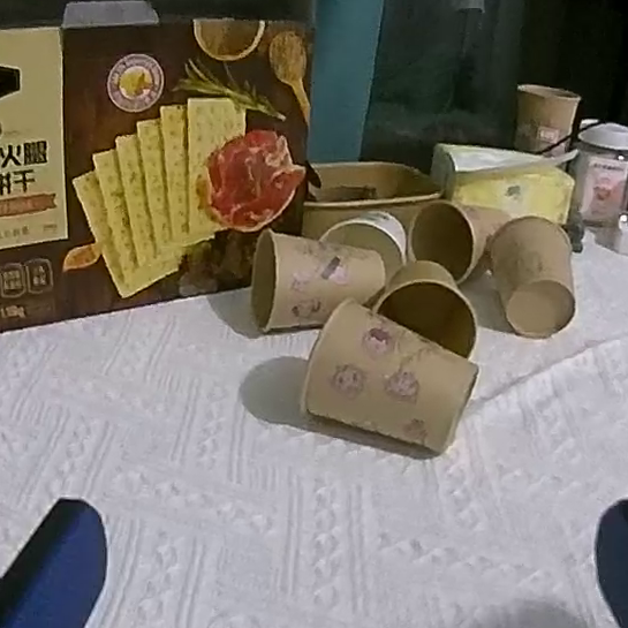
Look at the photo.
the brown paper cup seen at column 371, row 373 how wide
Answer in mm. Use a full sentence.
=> The physical width of the brown paper cup seen at column 371, row 373 comes out to 59 mm.
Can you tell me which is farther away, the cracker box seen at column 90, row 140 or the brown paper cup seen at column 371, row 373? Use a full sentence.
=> Between the brown paper cup seen at column 371, row 373 and the cracker box seen at column 90, row 140, the one that lies farther from the camera is the cracker box.
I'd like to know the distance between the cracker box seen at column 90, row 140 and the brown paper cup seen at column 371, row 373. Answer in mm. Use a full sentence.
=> Taking depth into account, the cracker box seen at column 90, row 140 and the brown paper cup seen at column 371, row 373 are 252 mm apart.
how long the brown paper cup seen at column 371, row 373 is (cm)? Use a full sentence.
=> Along its longest axis, the brown paper cup seen at column 371, row 373 measures 9 cm.
